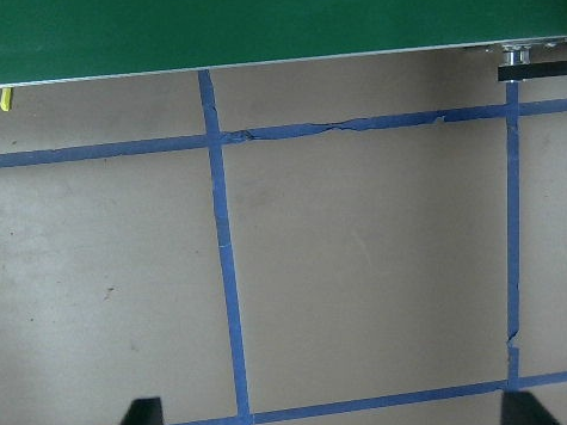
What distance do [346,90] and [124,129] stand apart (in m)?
0.174

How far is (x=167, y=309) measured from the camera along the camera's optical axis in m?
0.455

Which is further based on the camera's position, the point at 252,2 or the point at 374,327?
the point at 374,327

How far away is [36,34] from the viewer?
33.8 centimetres

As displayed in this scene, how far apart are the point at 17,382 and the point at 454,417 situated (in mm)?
377

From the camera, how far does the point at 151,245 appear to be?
44.2cm

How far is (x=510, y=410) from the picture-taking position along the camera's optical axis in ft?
0.454

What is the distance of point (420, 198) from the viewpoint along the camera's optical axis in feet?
1.485

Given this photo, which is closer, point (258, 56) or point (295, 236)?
point (258, 56)

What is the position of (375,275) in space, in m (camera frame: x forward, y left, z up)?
(0.463, -0.077, -0.053)

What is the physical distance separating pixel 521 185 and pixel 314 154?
176mm

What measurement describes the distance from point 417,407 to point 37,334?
1.080 feet

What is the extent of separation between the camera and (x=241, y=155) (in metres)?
0.434

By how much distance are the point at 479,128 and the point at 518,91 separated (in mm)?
43

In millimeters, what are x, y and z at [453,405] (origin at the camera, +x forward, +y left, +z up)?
(495, -152, -173)

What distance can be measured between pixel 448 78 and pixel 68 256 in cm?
33.2

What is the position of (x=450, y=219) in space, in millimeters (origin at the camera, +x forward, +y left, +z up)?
(458, -139, -5)

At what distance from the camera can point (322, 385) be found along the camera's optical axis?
48.0 cm

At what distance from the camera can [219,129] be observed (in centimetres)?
42.8

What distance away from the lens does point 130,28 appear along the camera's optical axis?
1.123 ft

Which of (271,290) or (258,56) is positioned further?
(271,290)
